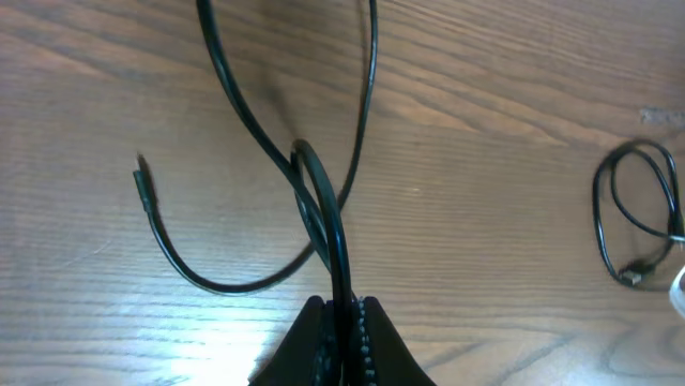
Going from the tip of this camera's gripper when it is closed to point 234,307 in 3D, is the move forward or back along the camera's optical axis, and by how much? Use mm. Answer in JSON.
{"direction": "forward", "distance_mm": 138}

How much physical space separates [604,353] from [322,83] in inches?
15.06

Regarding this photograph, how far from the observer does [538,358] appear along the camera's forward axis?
32.1 centimetres

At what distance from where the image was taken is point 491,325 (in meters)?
0.30

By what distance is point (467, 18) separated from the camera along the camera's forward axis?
0.29 meters

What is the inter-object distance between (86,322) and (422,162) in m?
0.25

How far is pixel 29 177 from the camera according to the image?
19.5 cm

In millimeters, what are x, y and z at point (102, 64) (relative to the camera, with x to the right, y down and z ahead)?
(-145, -77, 206)

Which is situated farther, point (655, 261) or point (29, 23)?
point (655, 261)

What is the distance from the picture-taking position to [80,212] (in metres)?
0.20

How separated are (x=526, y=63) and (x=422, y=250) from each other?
0.19m

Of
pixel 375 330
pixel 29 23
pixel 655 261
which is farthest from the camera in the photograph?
pixel 655 261

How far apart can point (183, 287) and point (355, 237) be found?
12.1 centimetres

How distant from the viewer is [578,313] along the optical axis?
1.105 feet

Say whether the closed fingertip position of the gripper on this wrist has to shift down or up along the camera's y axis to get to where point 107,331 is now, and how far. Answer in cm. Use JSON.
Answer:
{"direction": "down", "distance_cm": 5.0}

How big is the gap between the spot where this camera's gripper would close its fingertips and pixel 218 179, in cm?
16.2

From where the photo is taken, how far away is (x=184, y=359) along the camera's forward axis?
224 millimetres

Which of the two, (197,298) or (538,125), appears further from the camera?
(538,125)

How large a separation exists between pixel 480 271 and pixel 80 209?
0.963ft

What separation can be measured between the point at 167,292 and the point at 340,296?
0.18 m

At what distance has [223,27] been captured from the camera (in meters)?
0.23

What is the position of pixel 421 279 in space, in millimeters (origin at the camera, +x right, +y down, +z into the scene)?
(61, 69, 279)

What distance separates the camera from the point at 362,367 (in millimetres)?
69

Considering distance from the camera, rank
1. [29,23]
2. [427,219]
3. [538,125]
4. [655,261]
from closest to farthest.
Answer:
[29,23], [427,219], [538,125], [655,261]

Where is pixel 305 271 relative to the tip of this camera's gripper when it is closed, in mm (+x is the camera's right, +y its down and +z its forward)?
(-27, 22, 153)

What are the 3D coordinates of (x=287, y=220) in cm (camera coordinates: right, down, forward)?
(-4.0, 1.9, 24.3)

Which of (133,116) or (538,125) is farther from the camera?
(538,125)
